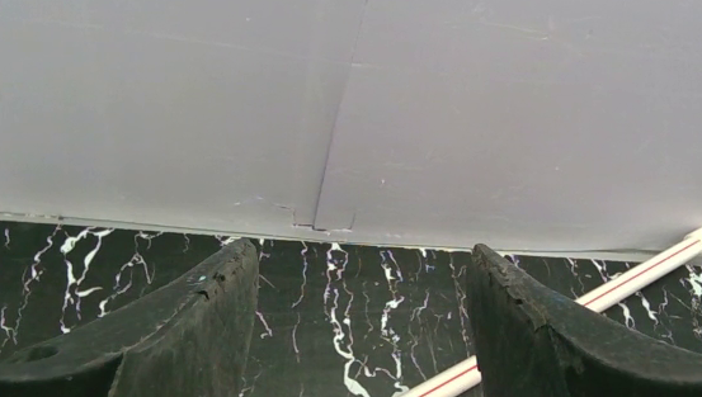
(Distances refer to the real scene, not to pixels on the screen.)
The distance from pixel [276, 294] to pixel [434, 280] is 180 mm.
Of pixel [276, 294] and pixel [231, 273], the one sitting further away is pixel [276, 294].
The straight-line distance between pixel [231, 273] and pixel [94, 265] is 506 mm.
